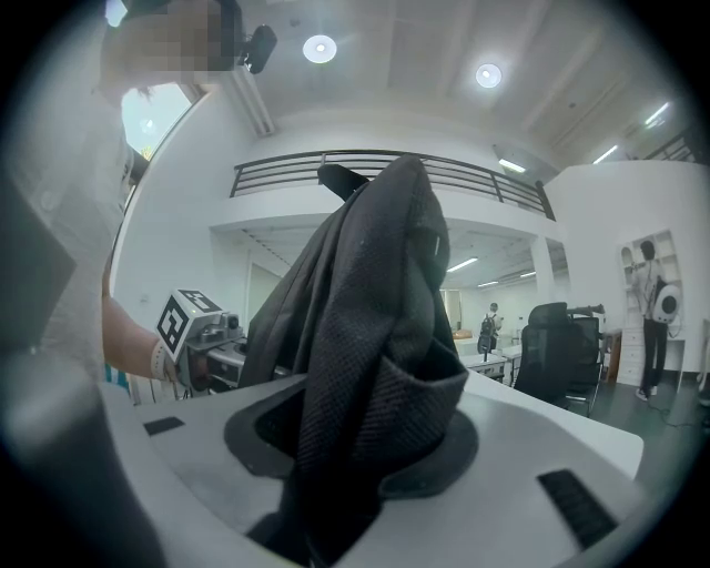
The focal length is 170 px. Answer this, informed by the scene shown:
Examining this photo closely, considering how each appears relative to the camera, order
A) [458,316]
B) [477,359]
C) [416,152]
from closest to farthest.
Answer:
[477,359], [416,152], [458,316]

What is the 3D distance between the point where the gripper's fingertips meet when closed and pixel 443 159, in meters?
3.41

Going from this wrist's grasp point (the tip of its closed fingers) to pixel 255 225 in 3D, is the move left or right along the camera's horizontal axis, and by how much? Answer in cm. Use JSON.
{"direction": "left", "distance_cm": 141.7}

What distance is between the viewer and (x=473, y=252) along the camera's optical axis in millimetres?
3505

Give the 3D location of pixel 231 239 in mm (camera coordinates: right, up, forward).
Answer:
(-2178, 855, 2469)

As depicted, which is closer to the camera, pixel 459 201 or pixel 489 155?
pixel 459 201

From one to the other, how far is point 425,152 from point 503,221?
1.72 m

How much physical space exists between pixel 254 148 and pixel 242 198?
4.909ft

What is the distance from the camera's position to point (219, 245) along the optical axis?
87.10 inches

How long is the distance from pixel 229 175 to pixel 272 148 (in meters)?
0.94

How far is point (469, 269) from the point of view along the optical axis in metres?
4.71

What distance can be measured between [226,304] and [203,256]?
35.10 inches

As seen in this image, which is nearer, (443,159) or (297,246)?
(443,159)

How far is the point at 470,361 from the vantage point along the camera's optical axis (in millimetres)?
1904

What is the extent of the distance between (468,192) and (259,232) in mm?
3659

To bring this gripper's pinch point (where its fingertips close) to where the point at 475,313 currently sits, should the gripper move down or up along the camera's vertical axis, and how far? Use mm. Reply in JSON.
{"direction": "down", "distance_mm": 976}

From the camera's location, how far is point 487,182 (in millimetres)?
2204

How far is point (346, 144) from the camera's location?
7.578ft

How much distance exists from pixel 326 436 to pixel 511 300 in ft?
28.31

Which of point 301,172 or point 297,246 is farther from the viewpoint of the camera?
point 297,246

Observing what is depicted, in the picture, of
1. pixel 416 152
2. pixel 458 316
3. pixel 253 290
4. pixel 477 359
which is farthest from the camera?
pixel 458 316

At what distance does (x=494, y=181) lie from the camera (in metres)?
2.19

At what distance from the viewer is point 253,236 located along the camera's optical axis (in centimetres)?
288.5

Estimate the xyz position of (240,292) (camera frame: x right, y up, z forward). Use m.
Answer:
(-2.185, -0.083, 2.793)

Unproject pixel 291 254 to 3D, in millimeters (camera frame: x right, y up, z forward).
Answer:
(-1586, 817, 3907)

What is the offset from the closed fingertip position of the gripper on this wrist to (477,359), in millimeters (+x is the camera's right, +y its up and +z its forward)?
(1663, -929, 1772)

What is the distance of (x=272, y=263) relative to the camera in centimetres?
386.5
